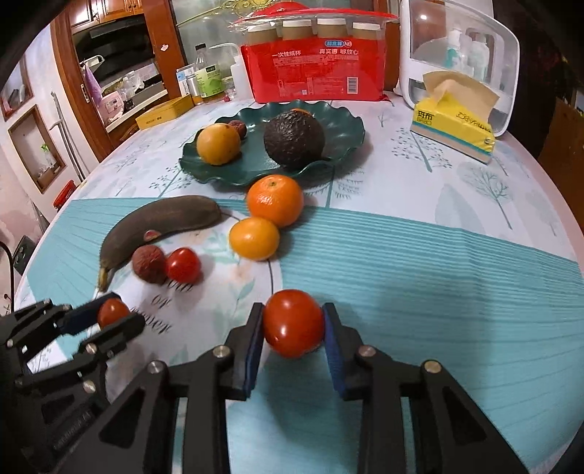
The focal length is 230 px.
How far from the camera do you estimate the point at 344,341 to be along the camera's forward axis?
87 mm

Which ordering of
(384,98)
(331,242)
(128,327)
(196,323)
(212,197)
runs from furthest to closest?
(384,98), (212,197), (331,242), (196,323), (128,327)

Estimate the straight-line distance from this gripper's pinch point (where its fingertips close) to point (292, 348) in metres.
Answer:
0.03

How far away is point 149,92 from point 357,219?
189.0 centimetres

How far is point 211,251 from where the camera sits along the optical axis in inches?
6.99

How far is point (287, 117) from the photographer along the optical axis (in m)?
0.19

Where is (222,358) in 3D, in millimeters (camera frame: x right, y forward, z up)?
(-26, 73, -40)

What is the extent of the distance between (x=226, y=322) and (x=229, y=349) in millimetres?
66

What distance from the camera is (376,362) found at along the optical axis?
70 mm

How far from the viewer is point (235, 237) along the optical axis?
0.500 feet

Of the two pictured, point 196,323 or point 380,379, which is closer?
point 380,379

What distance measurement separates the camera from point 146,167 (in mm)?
311

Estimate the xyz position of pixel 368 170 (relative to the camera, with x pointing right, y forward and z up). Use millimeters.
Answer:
(82, 220, 87)

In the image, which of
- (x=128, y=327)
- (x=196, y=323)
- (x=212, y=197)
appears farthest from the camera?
(x=212, y=197)

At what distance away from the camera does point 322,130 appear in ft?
0.64

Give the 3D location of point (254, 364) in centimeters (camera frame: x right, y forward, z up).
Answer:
(-1.5, 8.1, -4.6)

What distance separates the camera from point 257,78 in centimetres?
35.4

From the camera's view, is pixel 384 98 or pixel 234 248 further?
pixel 384 98

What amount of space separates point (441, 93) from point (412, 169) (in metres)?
0.16

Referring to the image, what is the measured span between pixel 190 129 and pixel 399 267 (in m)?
0.46

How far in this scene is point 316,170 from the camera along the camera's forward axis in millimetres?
227

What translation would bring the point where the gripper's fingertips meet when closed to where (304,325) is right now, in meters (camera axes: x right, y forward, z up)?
(0.004, -0.027, 0.001)

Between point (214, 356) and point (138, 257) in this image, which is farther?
point (138, 257)

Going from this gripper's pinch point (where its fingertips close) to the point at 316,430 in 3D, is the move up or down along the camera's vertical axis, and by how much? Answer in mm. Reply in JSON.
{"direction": "down", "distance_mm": 64}

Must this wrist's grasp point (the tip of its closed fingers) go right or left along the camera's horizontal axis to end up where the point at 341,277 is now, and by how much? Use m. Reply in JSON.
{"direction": "right", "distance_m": 0.032}

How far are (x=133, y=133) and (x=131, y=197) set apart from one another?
137.6 cm

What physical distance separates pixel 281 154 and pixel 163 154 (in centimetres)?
27.4
